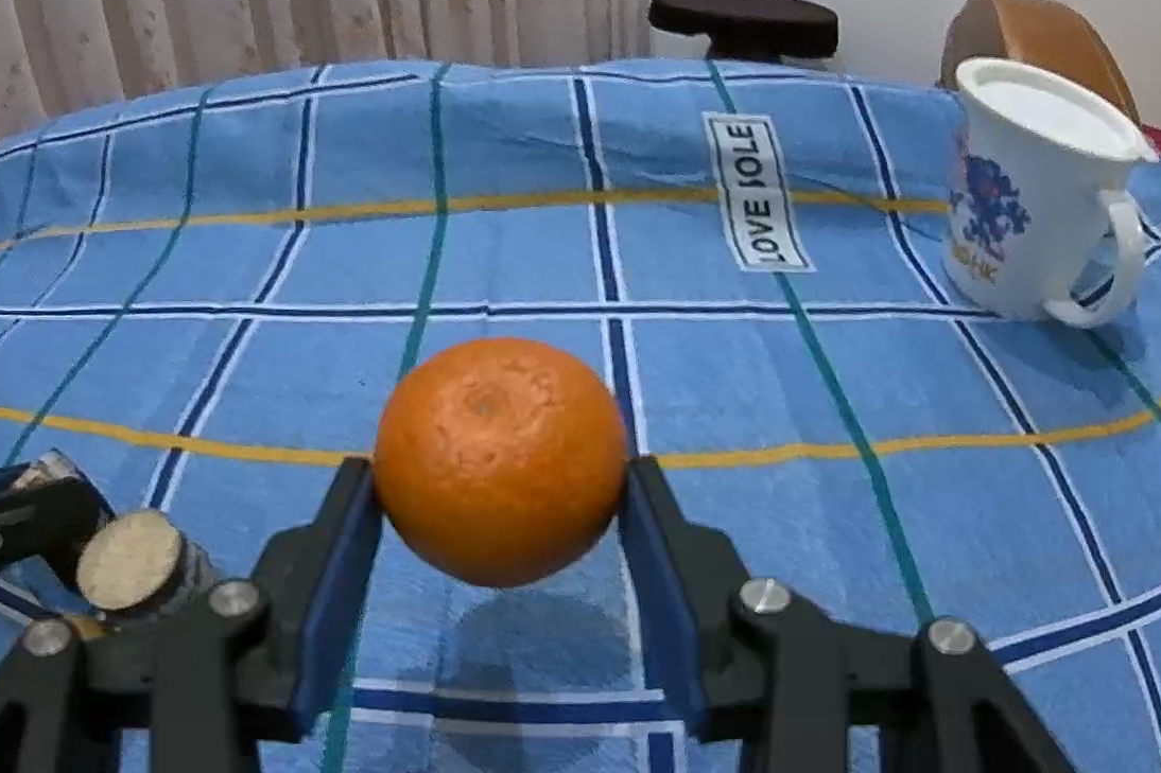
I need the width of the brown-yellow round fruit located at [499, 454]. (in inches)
1.7

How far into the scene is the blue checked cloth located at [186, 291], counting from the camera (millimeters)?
295

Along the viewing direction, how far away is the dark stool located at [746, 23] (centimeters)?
169.9

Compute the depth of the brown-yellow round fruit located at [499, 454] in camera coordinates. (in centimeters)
10.1

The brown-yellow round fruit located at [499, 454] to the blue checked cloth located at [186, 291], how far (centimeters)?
24.8

